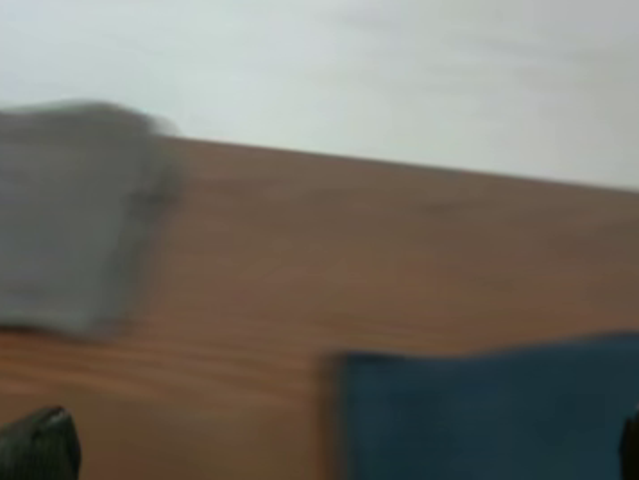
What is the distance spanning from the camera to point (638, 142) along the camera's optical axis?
62.4 cm

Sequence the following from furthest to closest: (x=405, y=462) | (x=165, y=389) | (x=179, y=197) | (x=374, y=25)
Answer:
(x=374, y=25) > (x=179, y=197) > (x=165, y=389) > (x=405, y=462)

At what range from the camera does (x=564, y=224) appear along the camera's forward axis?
56.3cm

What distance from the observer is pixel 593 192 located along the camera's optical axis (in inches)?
25.35

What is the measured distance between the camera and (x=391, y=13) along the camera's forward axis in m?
0.538

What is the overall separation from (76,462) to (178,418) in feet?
0.714

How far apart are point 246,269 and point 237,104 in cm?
21.9

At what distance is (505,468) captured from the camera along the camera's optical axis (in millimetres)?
305

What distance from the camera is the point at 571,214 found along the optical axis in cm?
58.9

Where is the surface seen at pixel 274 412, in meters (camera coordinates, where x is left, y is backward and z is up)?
(0.024, -0.319, -0.094)

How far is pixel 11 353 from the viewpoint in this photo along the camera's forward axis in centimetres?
33.0

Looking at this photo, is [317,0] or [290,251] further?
[317,0]

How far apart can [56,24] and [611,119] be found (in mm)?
560

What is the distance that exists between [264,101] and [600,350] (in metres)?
0.377

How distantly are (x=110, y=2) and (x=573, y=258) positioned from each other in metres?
0.473

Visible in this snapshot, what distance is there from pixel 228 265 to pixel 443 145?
0.975 ft

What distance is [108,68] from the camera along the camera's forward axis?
1.817 feet

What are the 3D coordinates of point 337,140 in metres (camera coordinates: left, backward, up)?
(-0.019, -0.605, 0.104)

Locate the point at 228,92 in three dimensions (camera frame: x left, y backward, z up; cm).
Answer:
(8.9, -57.2, 14.5)

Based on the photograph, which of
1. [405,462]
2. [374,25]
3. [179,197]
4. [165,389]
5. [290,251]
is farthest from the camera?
[374,25]

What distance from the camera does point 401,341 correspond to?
1.254 feet

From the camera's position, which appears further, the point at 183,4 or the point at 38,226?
the point at 183,4

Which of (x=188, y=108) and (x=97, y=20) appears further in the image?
(x=188, y=108)
